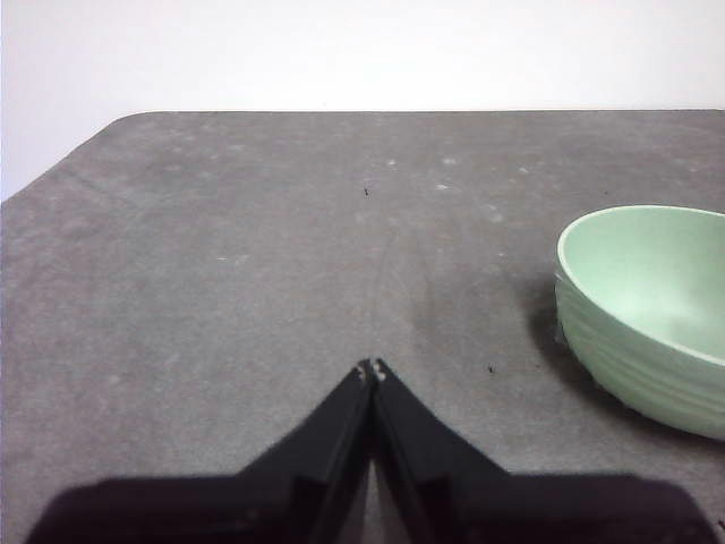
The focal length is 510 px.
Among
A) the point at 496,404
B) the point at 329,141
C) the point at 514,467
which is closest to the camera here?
the point at 514,467

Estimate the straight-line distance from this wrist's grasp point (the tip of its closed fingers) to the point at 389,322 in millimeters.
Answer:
205

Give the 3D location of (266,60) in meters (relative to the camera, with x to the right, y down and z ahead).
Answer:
(-0.142, -0.289, 0.703)

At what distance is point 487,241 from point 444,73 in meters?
0.388

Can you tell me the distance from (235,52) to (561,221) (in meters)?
0.494

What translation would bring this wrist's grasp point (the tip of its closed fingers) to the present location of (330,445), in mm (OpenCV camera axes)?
(-7, 2, -46)

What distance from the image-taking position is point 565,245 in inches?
11.04

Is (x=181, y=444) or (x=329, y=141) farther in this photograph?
(x=329, y=141)

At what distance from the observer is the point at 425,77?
0.722 m

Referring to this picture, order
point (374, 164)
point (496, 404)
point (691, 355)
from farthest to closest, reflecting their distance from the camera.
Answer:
point (374, 164) > point (496, 404) > point (691, 355)

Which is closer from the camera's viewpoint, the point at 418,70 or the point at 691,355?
the point at 691,355

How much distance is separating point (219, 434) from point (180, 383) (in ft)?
0.153

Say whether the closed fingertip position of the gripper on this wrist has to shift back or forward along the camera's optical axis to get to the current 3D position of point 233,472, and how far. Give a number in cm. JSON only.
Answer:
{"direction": "forward", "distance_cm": 11.1}

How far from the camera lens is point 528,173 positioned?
54.3 centimetres

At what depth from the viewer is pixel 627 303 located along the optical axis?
317 mm

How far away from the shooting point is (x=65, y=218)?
1.502 ft

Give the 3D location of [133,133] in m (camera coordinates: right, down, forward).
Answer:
(-0.303, -0.177, 0.657)

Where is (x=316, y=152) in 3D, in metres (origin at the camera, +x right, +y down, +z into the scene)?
(-0.064, -0.140, 0.598)

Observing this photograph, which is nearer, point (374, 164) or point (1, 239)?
point (1, 239)

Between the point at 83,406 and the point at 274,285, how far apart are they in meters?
0.141

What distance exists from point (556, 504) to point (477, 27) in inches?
29.07

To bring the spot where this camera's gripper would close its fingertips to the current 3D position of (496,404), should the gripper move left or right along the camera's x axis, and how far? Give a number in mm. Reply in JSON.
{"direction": "right", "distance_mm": 68}

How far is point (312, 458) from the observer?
8.3cm

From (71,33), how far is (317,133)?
35.1cm

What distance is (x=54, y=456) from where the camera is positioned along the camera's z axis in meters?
0.252

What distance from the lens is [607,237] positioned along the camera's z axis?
1.011ft

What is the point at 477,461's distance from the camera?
0.269 feet
